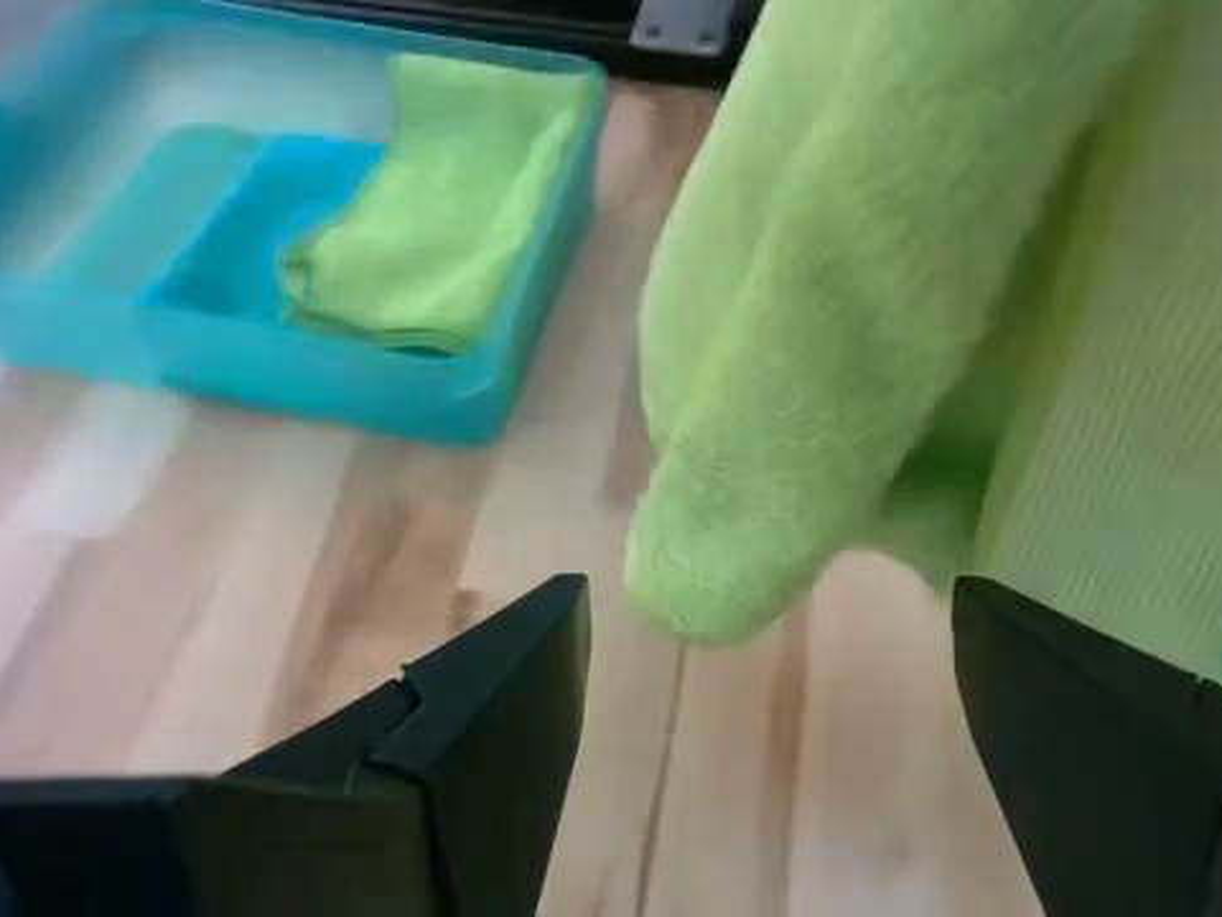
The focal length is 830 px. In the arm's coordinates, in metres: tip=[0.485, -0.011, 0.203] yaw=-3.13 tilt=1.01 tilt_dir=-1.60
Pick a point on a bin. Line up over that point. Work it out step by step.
Bin: pixel (29, 243)
Where the gripper would land: (692, 891)
Offset right in the picture ≈ -0.301 m
Offset up in the picture ≈ 0.251 m
Picture right, in the arm's axes = (cos(yaw), sin(yaw)) = (cos(-3.13), sin(-3.13)) = (-1.000, -0.012)
Picture up, in the arm's axes = (-sin(yaw), cos(yaw)) = (0.012, -1.000)
Move = offset right × picture right + offset up × picture up = -0.301 × (-1.000, -0.012) + 0.251 × (0.012, -1.000) = (0.304, -0.247) m
Goal = tip + move = (0.485, -0.011) + (0.304, -0.247) = (0.789, -0.258) m
Distance to move = √(0.304² + (-0.247)²) = 0.392 m
Already lined up (within 0.02 m)? 0.392 ≥ 0.02, so no
